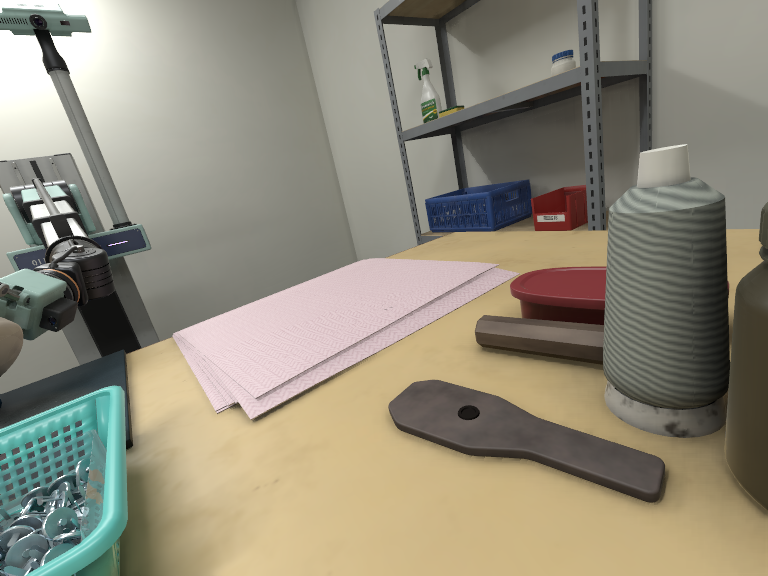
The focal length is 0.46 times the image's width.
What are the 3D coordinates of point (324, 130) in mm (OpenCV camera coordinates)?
(-480, -1271, 2949)

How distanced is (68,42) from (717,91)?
3.01 meters

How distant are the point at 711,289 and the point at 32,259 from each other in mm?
1518

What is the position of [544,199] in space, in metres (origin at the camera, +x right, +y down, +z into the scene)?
(0.625, -0.345, 1.423)

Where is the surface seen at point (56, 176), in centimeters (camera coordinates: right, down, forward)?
(-114.5, -39.0, 127.7)

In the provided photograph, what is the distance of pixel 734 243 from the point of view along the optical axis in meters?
0.45

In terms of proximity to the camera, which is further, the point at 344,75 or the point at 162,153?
the point at 344,75

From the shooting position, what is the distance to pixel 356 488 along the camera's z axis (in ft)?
0.71

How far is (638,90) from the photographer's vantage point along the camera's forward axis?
128.0 centimetres

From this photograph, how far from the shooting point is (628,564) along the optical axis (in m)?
0.15

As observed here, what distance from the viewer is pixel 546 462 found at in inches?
7.88

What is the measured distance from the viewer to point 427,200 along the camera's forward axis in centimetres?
179.7

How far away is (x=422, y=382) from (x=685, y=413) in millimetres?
164

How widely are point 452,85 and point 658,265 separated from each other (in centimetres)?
198.7

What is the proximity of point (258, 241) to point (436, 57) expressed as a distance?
1.71m

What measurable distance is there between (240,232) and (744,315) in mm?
2816

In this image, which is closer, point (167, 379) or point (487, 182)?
point (167, 379)

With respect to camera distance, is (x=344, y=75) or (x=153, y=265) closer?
(x=153, y=265)

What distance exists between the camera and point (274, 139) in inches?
107.42

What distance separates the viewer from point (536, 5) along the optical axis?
144.4 cm

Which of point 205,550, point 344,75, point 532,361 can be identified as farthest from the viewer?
point 344,75

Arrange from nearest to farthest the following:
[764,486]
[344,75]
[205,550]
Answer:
1. [764,486]
2. [205,550]
3. [344,75]

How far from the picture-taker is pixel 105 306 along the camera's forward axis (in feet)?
4.58
